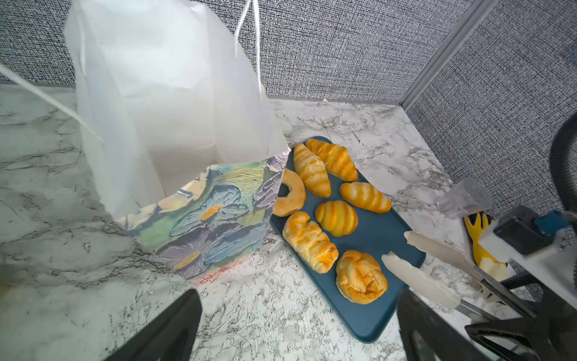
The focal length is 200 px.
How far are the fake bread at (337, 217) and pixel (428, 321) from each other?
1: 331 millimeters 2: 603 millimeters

1

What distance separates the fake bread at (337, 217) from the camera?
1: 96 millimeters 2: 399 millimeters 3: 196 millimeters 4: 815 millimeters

2

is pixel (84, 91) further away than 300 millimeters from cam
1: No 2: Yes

1

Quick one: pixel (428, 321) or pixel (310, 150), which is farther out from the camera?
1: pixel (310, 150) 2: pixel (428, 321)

1

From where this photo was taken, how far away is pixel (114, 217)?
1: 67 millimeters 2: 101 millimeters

2

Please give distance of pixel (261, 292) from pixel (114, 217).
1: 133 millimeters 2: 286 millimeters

2

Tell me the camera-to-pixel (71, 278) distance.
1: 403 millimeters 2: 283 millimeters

2

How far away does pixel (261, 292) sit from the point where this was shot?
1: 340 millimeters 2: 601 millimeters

1

